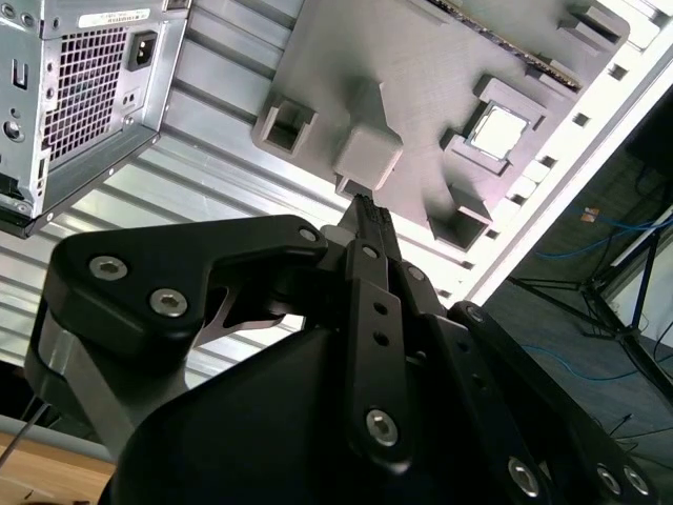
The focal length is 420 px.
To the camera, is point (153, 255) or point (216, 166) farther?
point (216, 166)

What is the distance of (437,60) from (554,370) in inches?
67.29

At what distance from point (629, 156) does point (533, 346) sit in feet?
2.524

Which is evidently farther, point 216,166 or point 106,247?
point 216,166

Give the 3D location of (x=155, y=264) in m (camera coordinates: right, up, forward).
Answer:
(-0.035, -0.003, 0.080)

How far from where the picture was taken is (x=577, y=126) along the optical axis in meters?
0.338

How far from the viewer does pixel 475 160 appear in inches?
13.37

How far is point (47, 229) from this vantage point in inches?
16.15

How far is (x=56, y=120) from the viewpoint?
0.719 feet

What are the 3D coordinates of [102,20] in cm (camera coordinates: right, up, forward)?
(-11.0, 10.8, 19.4)

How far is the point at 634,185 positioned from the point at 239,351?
1.305 metres

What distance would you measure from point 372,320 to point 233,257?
1.33 inches

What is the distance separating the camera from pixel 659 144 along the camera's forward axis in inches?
45.56

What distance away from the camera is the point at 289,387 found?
0.072m

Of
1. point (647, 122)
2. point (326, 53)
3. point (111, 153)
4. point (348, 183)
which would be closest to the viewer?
point (111, 153)

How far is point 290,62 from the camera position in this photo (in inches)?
12.43

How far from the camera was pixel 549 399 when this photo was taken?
9.4cm

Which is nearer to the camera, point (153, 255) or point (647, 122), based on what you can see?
point (153, 255)

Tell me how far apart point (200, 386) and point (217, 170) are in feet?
1.077

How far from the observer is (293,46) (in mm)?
310

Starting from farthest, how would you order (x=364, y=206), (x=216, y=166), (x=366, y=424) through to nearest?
(x=216, y=166) > (x=364, y=206) > (x=366, y=424)

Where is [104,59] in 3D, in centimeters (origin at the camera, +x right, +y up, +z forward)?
(-13.7, 11.3, 24.5)

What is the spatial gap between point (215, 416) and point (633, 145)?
1443mm
